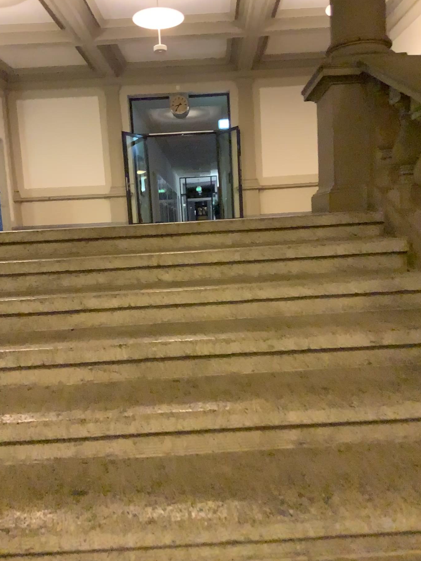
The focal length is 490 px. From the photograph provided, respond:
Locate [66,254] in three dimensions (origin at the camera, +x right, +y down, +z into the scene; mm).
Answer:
(-793, -143, 2720)

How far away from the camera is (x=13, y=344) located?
6.74ft

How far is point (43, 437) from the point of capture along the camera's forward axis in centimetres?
161

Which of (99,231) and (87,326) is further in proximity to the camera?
(99,231)

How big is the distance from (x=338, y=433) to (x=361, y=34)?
2.63 m

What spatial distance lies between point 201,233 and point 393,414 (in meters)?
1.56

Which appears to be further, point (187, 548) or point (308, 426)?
point (308, 426)

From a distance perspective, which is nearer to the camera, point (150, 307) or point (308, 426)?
point (308, 426)

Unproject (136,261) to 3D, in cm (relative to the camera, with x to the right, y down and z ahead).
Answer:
(-39, -10, 256)

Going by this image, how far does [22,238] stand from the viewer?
294cm

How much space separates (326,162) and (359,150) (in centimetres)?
24

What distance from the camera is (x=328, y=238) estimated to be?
8.97 ft

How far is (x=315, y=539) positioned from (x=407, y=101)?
91.8 inches

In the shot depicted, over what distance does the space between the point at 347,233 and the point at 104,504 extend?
1.96m

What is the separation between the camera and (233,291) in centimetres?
233

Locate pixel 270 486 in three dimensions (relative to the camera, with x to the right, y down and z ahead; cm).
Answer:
(17, 59, 141)

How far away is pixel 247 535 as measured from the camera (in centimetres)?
127

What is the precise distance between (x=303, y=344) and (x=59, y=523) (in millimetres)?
1053

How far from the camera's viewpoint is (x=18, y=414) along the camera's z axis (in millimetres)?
1659

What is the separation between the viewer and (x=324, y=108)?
320cm

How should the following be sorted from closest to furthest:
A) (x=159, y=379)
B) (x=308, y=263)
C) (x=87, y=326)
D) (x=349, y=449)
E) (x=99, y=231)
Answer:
1. (x=349, y=449)
2. (x=159, y=379)
3. (x=87, y=326)
4. (x=308, y=263)
5. (x=99, y=231)

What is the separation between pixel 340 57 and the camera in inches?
119

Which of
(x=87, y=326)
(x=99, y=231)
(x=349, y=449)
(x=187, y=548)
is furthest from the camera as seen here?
(x=99, y=231)
